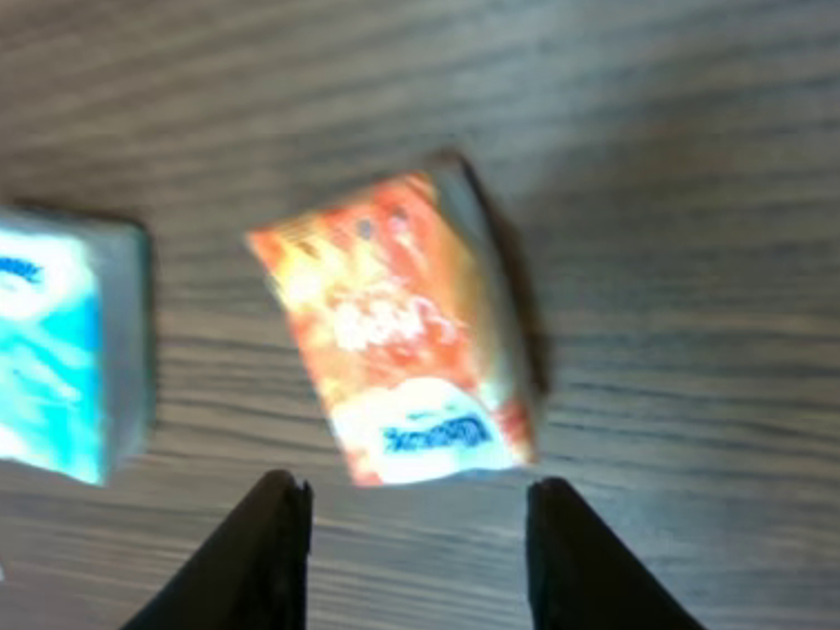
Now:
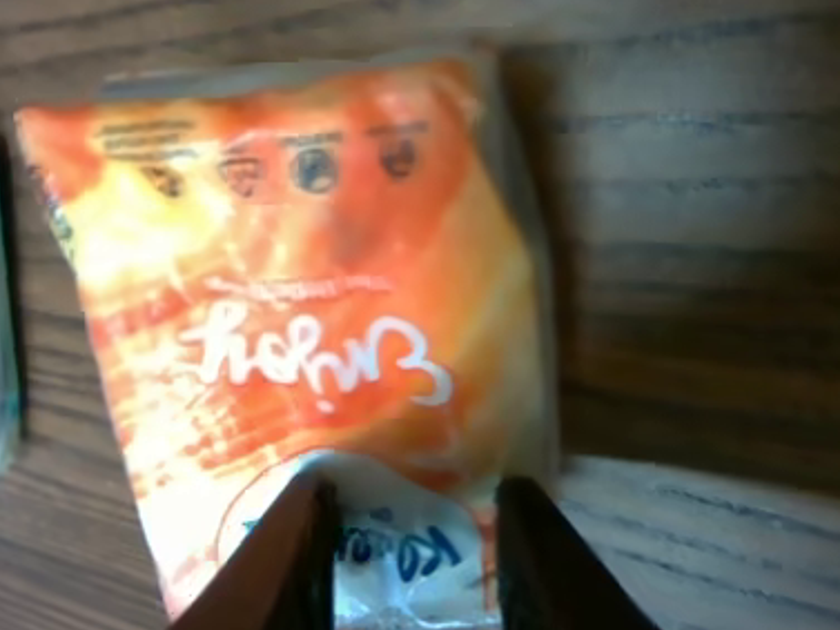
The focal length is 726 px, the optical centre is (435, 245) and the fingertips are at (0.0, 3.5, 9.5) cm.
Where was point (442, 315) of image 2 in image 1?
[438, 291]
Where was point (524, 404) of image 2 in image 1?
[492, 334]
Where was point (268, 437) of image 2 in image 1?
[379, 372]
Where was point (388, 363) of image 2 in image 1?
[422, 321]
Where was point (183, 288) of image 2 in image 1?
[326, 300]
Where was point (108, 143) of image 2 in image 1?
[282, 236]
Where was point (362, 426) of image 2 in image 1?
[419, 358]
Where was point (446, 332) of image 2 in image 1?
[443, 300]
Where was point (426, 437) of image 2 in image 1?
[450, 360]
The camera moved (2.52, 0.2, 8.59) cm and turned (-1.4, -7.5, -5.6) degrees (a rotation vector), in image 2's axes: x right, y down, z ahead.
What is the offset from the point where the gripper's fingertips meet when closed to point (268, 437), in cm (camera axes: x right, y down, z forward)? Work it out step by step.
Same point in image 1: (379, 372)
Lens distortion: small
Without the rotation = (379, 372) rotated by (1.4, 7.5, 5.6) degrees = (463, 352)
Shift in x = 463 - 268 = 195 px
Pixels from centre = 463 - 435 = 28 px
Depth = (focal length × move right - pixels from centre × move ahead) / shift = (726 × 2.52 - 28 × 8.59) / 195 = (1829.52 - 240.52) / 195 = 1589 / 195 = 8.1 cm
Right of the camera = (x - centre x) × depth / focal length = (268 - 435) × 8.1 / 726 = -1.9 cm
Down from the camera = (y - centre y) × depth / focal length = (437 - 245) × 8.1 / 726 = 2.1 cm
Offset = (right, down, depth) - fingertips = (-1.9, 2.1, 8.1) - (0.0, 3.5, 9.5) = (-1.9, -1.4, -1.4) cm
Would closing now pinch that exact spot? maybe
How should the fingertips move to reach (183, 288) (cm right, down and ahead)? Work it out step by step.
Same point in image 1: (326, 300)
Lens distortion: small
Without the rotation = (326, 300) rotated by (1.4, 7.5, 5.6) degrees = (418, 276)
Shift in x = 418 - 183 = 235 px
Pixels from centre = 418 - 435 = -17 px
Depth = (focal length × move right - pixels from centre × move ahead) / shift = (726 × 2.52 - (-17) × 8.59) / 235 = (1829.52 - (-146.03)) / 235 = 1975.55 / 235 = 8.4 cm
Right of the camera = (x - centre x) × depth / focal length = (183 - 435) × 8.4 / 726 = -2.9 cm
Down from the camera = (y - centre y) × depth / focal length = (288 - 245) × 8.4 / 726 = 0.5 cm
Offset = (right, down, depth) - fingertips = (-2.9, 0.5, 8.4) - (0.0, 3.5, 9.5) = (-2.9, -3.0, -1.1) cm
Would closing now pinch that exact spot? no
